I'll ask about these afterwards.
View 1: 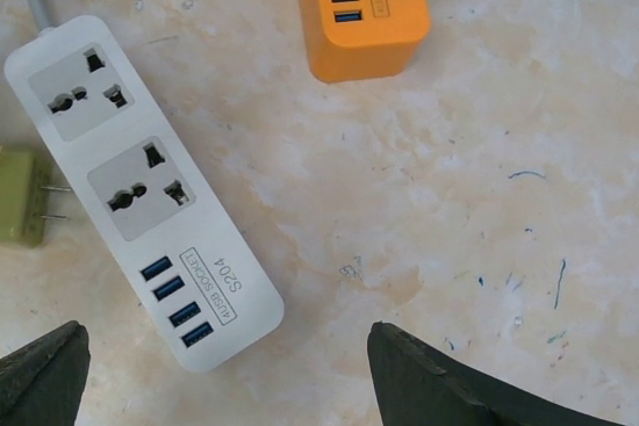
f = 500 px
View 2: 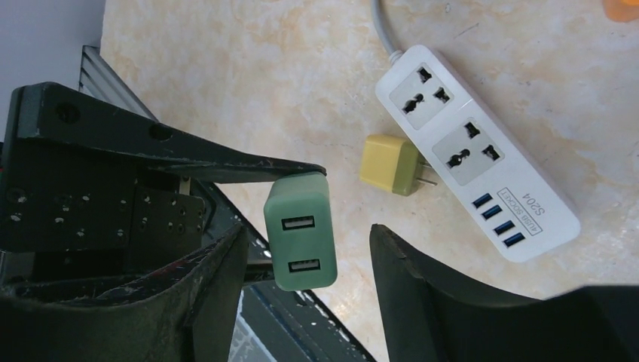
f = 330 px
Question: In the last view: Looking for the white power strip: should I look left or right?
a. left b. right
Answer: b. right

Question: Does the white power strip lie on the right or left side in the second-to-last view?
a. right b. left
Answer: b. left

